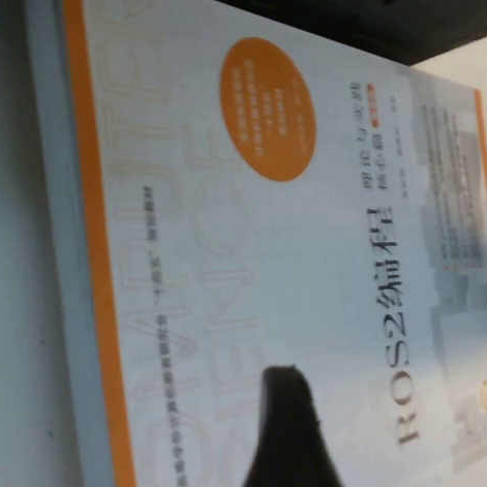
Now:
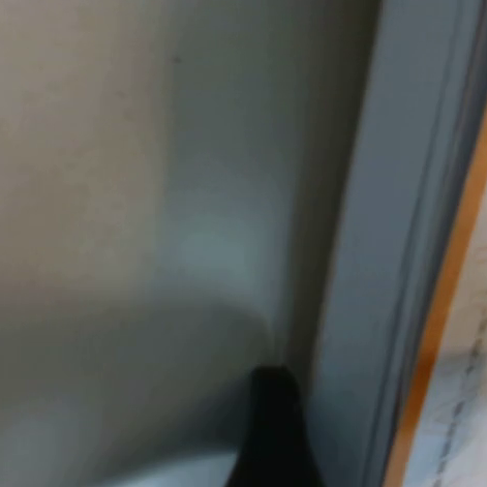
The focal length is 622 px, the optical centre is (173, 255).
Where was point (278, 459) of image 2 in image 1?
on the gripper
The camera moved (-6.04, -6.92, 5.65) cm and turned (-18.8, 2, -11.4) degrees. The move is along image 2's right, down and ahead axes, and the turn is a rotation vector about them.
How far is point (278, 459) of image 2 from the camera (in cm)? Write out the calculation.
Match in image 1: it moves with the camera, so can't triangulate
Depth ≈ 8.0 cm
